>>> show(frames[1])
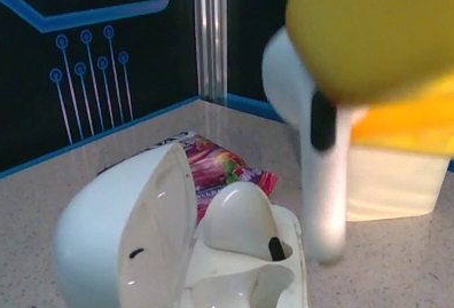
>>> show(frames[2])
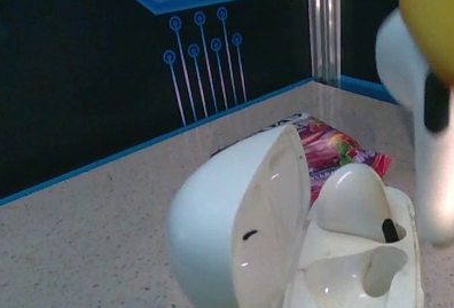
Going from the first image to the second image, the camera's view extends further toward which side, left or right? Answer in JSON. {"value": "left"}
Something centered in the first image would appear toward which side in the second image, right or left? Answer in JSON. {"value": "right"}
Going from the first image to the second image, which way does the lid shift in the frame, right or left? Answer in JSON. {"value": "right"}
